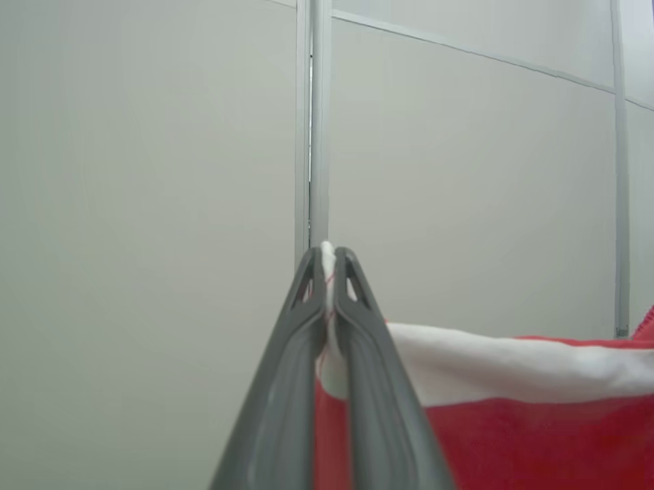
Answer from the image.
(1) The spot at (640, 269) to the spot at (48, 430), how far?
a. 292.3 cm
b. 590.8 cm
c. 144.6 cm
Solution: c
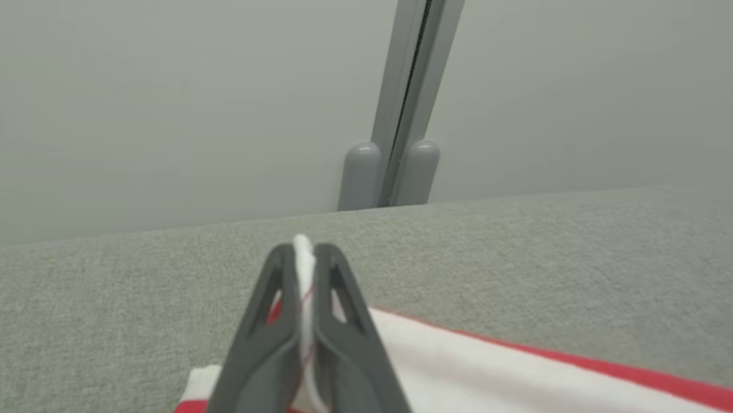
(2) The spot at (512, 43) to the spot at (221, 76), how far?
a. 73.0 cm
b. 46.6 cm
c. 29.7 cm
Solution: c
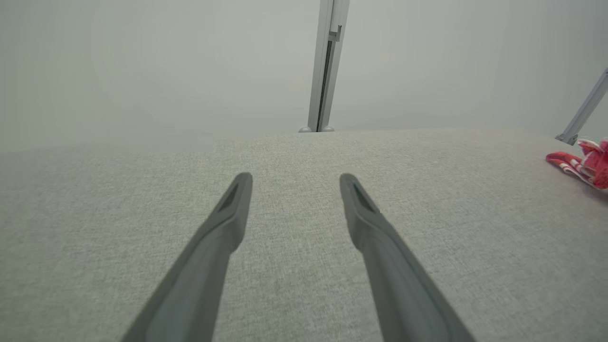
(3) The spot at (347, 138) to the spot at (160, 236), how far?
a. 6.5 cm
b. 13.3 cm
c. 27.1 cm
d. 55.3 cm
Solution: c
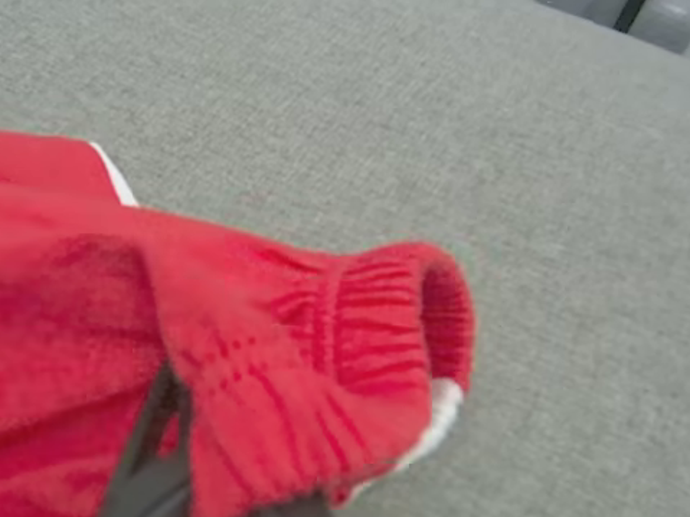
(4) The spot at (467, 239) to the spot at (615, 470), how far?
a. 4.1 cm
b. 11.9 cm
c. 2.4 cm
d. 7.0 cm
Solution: d
